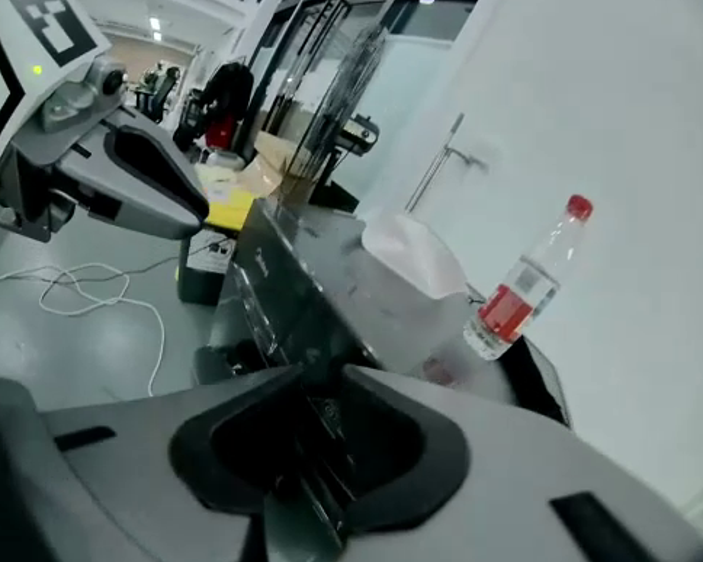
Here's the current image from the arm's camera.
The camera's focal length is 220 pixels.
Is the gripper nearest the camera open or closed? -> Slightly open
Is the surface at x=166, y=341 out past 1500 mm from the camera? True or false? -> False.
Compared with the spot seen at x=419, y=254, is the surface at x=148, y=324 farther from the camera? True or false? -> True.
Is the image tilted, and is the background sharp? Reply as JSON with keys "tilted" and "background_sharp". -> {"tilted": true, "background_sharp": false}
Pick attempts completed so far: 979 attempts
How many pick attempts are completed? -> 979 attempts
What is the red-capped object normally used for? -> Holding a drink
